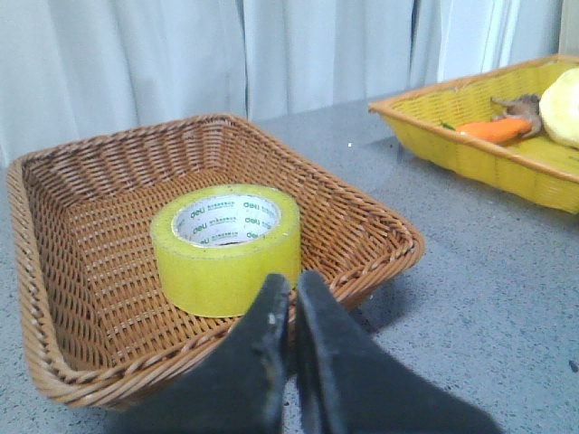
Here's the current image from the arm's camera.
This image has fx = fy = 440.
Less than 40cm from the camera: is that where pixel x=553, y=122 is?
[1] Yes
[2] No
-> 2
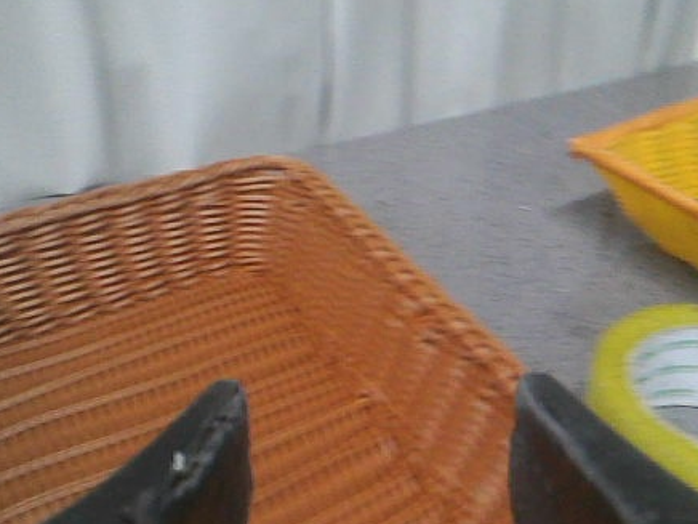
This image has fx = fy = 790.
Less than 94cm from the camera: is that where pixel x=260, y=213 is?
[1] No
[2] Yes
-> 2
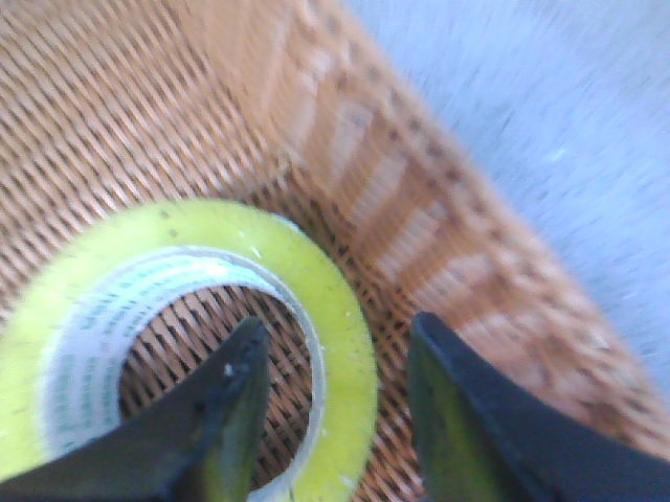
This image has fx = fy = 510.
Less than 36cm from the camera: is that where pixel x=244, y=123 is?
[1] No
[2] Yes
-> 2
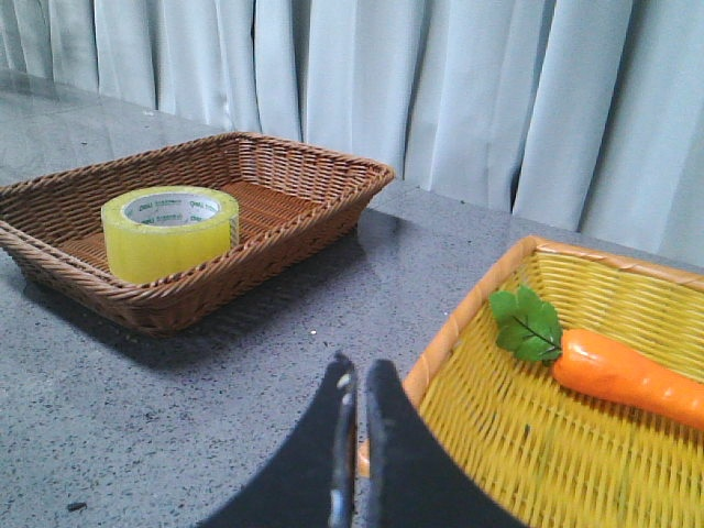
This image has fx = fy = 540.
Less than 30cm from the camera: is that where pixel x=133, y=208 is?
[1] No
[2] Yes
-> 1
